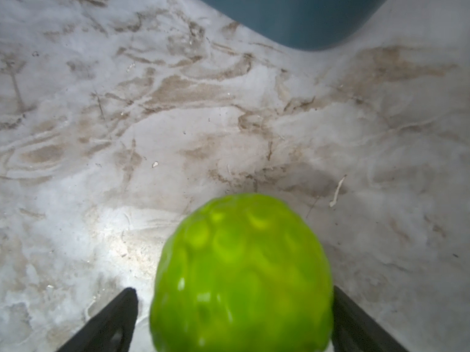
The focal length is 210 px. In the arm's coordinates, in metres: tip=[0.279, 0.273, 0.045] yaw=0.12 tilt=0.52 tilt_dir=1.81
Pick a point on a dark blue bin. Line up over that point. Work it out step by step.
Dark blue bin: at (301, 23)
Where the gripper would land: (232, 298)
Error right in the picture: about 0.033 m
Error up in the picture: about 0.121 m
Picture right, in the arm's axes = (cos(yaw), sin(yaw)) = (cos(0.12), sin(0.12)) = (0.993, 0.120)
Picture up, in the arm's axes = (-sin(yaw), cos(yaw)) = (-0.120, 0.993)
Move = error right * picture right + error up * picture up = 0.033 * (0.993, 0.120) + 0.121 * (-0.120, 0.993) = (0.018, 0.124) m
Target = tip + move = (0.279, 0.273) + (0.018, 0.124) = (0.297, 0.397) m
Length of the move = sqrt(0.018^2 + 0.124^2) = 0.125 m
Lined up to begin with (within 0.02 m)? 0.125 >= 0.02, so no
